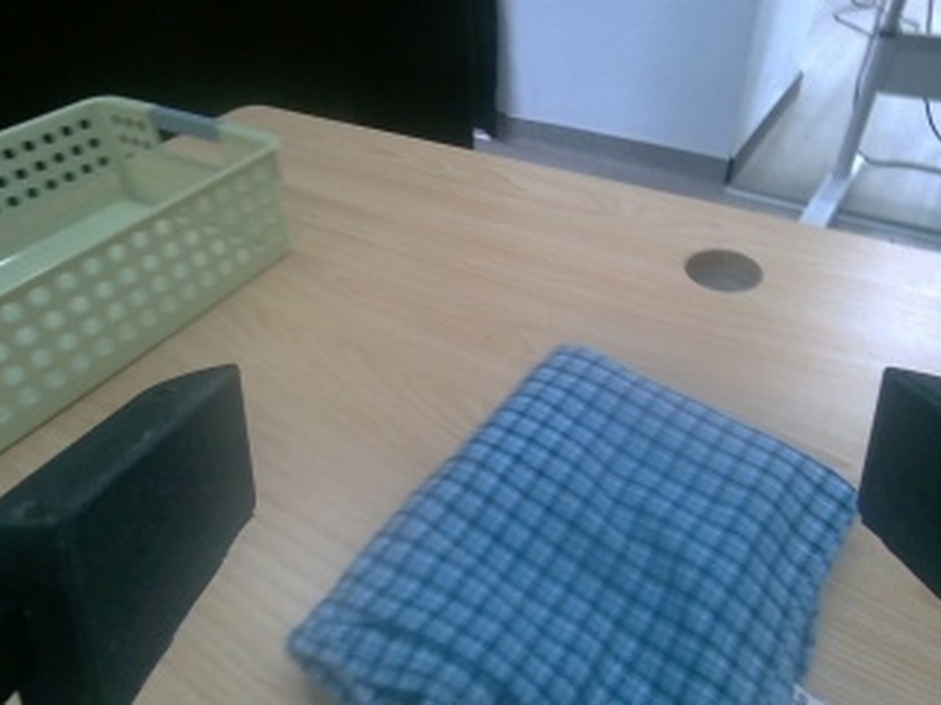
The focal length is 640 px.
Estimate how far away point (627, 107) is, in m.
1.753
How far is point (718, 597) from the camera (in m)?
0.226
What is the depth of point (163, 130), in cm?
49.4
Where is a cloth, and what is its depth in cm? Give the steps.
Location: (595, 568)
Endpoints: (389, 525), (848, 525)
Apparent span = 848 - 389 = 459 px
Real span: about 18.2 cm
Depth = focal length * real span / apparent span = 640 * 18.2 / 459 = 25.4 cm
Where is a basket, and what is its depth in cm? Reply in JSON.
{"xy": [1, 212], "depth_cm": 46.4}
